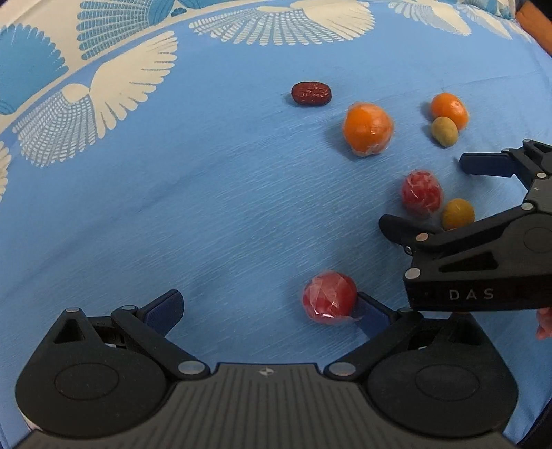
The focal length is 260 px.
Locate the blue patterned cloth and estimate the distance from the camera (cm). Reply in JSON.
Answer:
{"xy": [173, 207], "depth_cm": 17.3}

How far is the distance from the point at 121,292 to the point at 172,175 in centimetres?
9.4

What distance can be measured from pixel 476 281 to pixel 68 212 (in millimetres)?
285

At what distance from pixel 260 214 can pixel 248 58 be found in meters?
0.184

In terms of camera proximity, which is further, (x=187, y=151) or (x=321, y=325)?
(x=187, y=151)

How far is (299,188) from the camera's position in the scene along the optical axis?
0.558 ft

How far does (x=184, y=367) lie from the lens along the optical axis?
6.0 centimetres

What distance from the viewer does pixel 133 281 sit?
0.157 m

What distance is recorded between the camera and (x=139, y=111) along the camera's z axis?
0.214 m

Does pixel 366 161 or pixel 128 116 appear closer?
pixel 366 161

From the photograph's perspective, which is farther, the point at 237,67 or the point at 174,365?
the point at 237,67

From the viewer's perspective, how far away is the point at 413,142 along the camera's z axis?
17.8cm

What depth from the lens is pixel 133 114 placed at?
0.214m

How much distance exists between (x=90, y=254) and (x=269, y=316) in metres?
0.146

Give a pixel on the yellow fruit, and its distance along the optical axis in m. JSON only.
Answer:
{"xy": [458, 213], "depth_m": 0.141}

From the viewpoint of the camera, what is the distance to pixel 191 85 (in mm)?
219

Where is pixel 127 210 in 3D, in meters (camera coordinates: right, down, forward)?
(-0.109, -0.015, 0.176)

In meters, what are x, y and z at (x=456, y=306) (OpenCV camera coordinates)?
(0.076, 0.031, 0.080)

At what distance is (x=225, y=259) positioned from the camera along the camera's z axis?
0.515 feet
